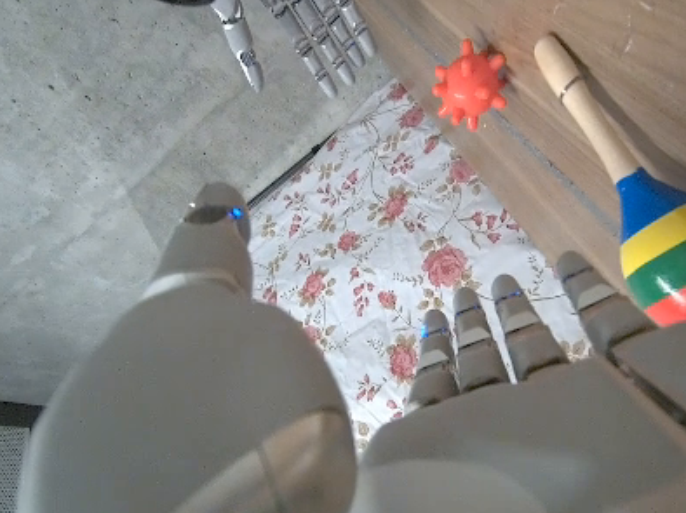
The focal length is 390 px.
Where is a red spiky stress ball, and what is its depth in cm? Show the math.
Pixel: (470, 84)
Endpoints: (435, 70), (505, 101)
Size in the image = sqrt((505 - 435)^2 + (101 - 70)^2) = 77 px
Real size: about 6.9 cm
Depth = focal length * real size / size in the image = 390 * 6.9 / 77 = 34.9 cm
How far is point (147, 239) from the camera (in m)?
1.076
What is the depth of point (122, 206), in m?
0.982
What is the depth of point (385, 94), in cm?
95.7
